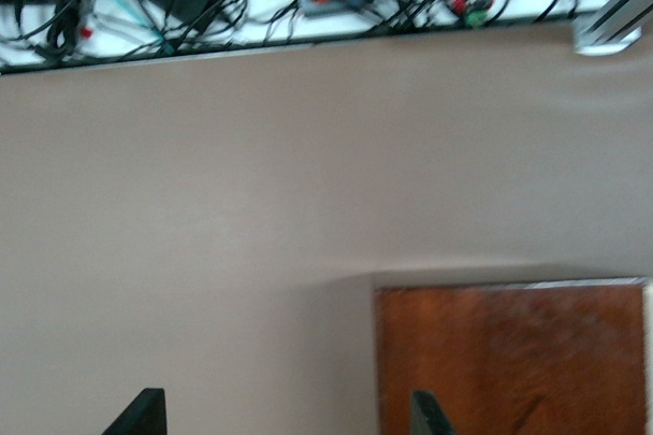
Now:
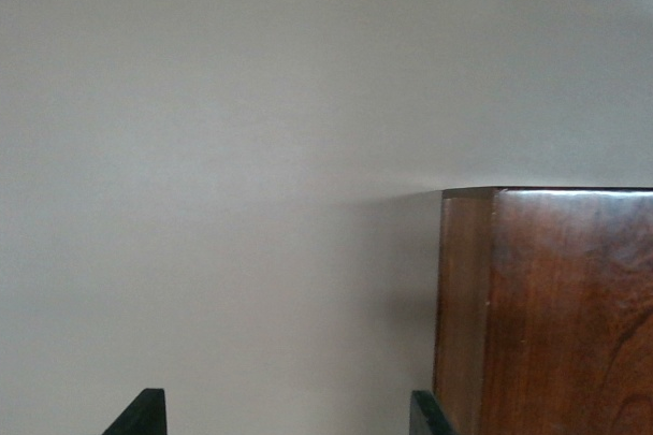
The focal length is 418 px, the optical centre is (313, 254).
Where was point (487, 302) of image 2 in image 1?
[384, 395]
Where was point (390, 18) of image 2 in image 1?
[311, 120]
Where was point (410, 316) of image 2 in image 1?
[354, 392]
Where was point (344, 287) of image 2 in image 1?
[288, 367]
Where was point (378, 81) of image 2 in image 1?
[305, 175]
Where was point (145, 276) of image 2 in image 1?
[106, 364]
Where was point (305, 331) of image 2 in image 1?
[255, 411]
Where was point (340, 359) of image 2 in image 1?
out of view
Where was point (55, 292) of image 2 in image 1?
[25, 383]
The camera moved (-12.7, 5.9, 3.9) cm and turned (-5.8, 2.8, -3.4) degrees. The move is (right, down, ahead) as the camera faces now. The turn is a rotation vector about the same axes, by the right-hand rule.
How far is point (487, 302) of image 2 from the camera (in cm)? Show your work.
Match in image 1: (384, 395)
Lens distortion: small
Without the rotation = (384, 395) rotated by (5.8, -2.8, 3.4) degrees = (354, 352)
Disparity in x = 354 − 487 = -133 px
Pixels from centre = 354 − 313 = 41 px
Depth = (focal length × move right − pixels from centre × move ahead) / disparity = (418 × (-12.7) − 41 × 3.9) / (-133) = (-5308.6 − 159.9) / (-133) = -5468.5 / (-133) = 41.1 cm
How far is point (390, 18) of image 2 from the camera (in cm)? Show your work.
Match in image 1: (311, 120)
Lens distortion: small
Without the rotation = (311, 120) rotated by (5.8, -2.8, 3.4) degrees = (300, 71)
Disparity in x = 300 − 390 = -90 px
Pixels from centre = 300 − 313 = -13 px
Depth = (focal length × move right − pixels from centre × move ahead) / disparity = (418 × (-12.7) − (-13) × 3.9) / (-90) = (-5308.6 − (-50.7)) / (-90) = -5257.9 / (-90) = 58.4 cm
